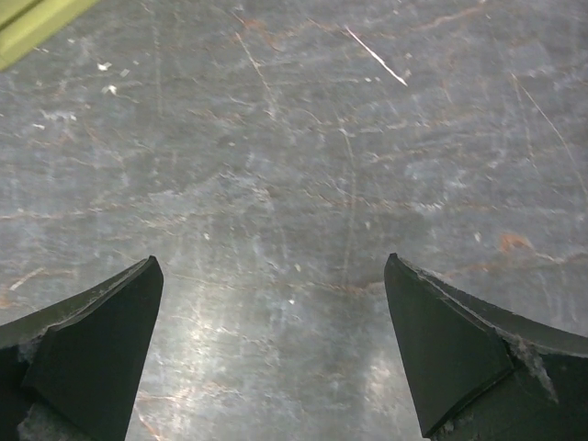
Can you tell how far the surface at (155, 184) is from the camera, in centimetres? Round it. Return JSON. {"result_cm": 31}
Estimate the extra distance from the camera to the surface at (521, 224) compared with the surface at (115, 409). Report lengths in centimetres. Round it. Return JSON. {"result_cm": 17}
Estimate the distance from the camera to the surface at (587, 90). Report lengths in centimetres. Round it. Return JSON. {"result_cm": 28}
